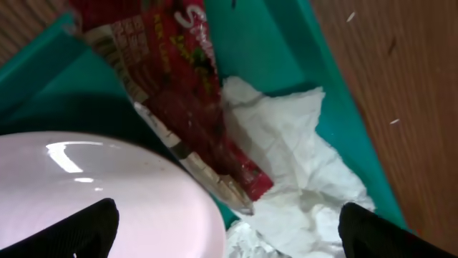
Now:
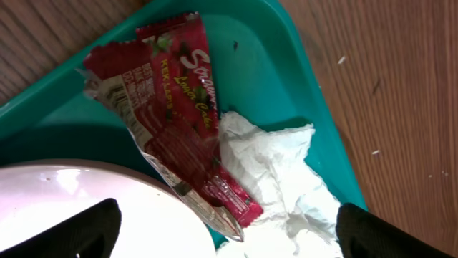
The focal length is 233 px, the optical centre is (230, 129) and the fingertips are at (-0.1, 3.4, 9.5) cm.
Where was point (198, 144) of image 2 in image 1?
[199, 110]
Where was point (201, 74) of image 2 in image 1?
[198, 35]
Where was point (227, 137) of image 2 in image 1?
[230, 106]
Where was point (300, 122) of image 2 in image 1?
[308, 87]
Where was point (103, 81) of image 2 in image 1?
[90, 30]
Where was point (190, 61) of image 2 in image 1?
[186, 18]
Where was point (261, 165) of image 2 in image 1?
[269, 135]
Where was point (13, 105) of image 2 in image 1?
[5, 73]
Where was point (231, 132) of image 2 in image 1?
[235, 100]
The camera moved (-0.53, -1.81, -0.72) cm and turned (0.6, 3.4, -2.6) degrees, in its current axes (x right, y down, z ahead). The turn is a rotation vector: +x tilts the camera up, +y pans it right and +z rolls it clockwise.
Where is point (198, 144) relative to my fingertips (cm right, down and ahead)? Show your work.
Match in image 1: (199, 110)
Lens distortion: small
Corrected for the turn = (199, 110) rotated by (-0.6, -3.4, 2.6) degrees = (186, 111)
Parallax in y = 111 − 144 = -33 px
Pixels from centre = 111 − 129 = -18 px
Depth = (focal length × move down − pixels from centre × move ahead) ÷ parallax = (233 × (-1.81) − (-18) × (-0.72)) ÷ (-33) = (-421.73 − 12.96) ÷ (-33) = -434.69 ÷ (-33) = 13.2 cm
Right of the camera = (x − centre x) × depth ÷ focal length = (198 − 230) × 13.2 ÷ 233 = -1.8 cm
Down from the camera = (y − centre y) × depth ÷ focal length = (144 − 129) × 13.2 ÷ 233 = 0.8 cm
From the fingertips = (right, down, depth) − fingertips = (-1.8, 0.8, 13.2) − (-0.1, 3.4, 9.5) = (-1.7, -2.6, 3.7) cm
Between the fingers? no
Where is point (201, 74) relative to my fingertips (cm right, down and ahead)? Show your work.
Match in image 1: (198, 35)
Lens distortion: small
Corrected for the turn = (198, 35) rotated by (-0.6, -3.4, 2.6) degrees = (188, 35)
Parallax in y = 35 − 74 = -39 px
Pixels from centre = 35 − 129 = -94 px
Depth = (focal length × move down − pixels from centre × move ahead) ÷ parallax = (233 × (-1.81) − (-94) × (-0.72)) ÷ (-39) = (-421.73 − 67.68) ÷ (-39) = -489.41 ÷ (-39) = 12.5 cm
Right of the camera = (x − centre x) × depth ÷ focal length = (201 − 230) × 12.5 ÷ 233 = -1.6 cm
Down from the camera = (y − centre y) × depth ÷ focal length = (74 − 129) × 12.5 ÷ 233 = -3.0 cm
From the fingertips = (right, down, depth) − fingertips = (-1.6, -3.0, 12.5) − (-0.1, 3.4, 9.5) = (-1.5, -6.4, 3.0) cm
Between the fingers? no
